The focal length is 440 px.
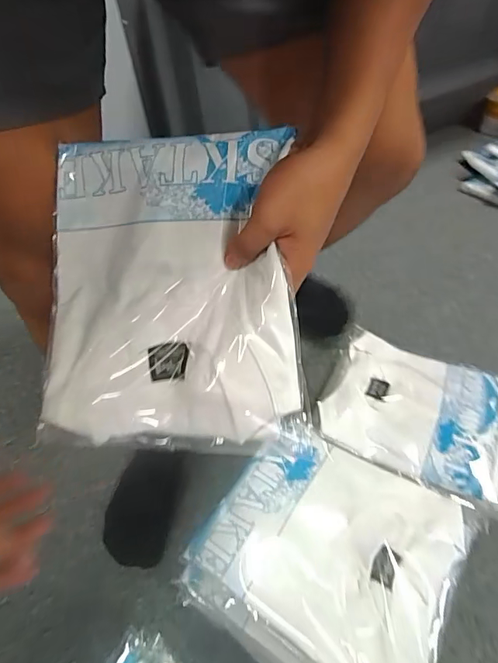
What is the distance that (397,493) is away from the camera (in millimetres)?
583

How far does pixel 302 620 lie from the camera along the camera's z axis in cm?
48.7

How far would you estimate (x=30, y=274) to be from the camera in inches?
16.39

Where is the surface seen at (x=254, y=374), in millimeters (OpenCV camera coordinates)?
(4, 31, 342)

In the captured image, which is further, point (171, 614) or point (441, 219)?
point (441, 219)

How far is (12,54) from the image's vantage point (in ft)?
1.147

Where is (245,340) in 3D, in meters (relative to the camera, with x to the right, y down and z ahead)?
(-0.004, 0.005, 0.344)

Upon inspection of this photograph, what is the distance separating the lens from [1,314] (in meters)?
1.127

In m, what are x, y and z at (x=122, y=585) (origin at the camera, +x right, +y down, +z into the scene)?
(-0.191, 0.375, 0.696)

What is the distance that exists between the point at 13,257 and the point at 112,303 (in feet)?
0.355

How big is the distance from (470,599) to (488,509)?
123 millimetres

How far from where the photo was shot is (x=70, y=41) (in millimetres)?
368

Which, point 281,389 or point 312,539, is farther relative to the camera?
point 312,539

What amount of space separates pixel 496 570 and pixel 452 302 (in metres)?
0.560

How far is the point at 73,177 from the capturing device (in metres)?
0.392

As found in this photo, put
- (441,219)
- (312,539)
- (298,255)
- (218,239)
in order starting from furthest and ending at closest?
(441,219) → (312,539) → (218,239) → (298,255)

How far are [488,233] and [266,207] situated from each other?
1.077 m

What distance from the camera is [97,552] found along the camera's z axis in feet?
2.399

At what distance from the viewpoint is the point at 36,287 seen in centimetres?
42.5

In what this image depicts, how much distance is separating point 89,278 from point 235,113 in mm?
933

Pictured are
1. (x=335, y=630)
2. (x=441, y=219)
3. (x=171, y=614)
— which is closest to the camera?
(x=335, y=630)

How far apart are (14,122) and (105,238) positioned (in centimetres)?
12.9
